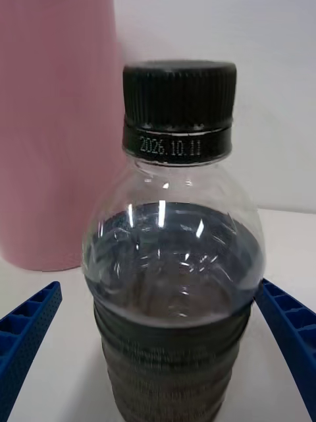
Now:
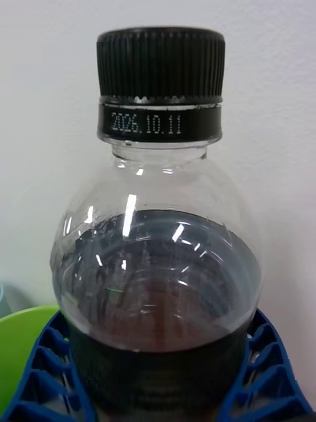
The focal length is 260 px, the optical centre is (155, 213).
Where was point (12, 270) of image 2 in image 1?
out of view
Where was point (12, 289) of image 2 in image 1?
out of view
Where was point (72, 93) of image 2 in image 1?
out of view
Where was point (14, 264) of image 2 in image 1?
out of view
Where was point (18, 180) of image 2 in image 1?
out of view
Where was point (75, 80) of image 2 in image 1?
out of view
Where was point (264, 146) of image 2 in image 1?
out of view
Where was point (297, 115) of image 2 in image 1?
out of view
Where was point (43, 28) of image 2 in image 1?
out of view
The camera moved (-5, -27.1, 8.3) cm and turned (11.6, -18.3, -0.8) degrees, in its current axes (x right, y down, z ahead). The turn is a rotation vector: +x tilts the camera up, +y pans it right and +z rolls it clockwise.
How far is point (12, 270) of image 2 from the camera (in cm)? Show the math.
In image 1: out of view, so can't triangulate
Depth ≈ 37.3 cm
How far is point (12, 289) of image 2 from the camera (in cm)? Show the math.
In image 1: out of view, so can't triangulate
Depth ≈ 38.7 cm
